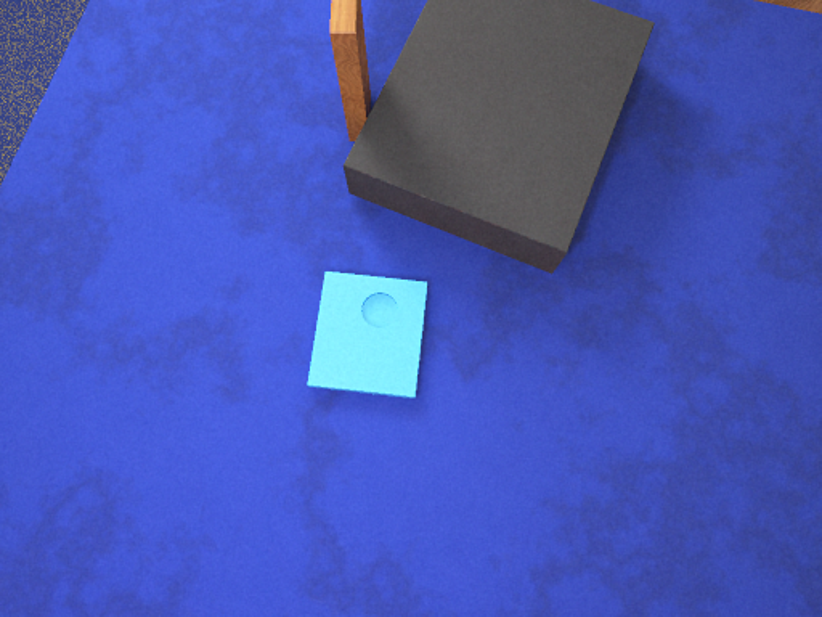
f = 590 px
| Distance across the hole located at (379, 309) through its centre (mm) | 29 |
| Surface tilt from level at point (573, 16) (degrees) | 0 |
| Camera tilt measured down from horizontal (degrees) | 74 |
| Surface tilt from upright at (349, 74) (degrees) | 0 |
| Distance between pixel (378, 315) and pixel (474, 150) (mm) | 153 |
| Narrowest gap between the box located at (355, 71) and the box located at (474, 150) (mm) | 5 |
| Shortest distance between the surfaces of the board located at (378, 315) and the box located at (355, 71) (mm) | 126 |
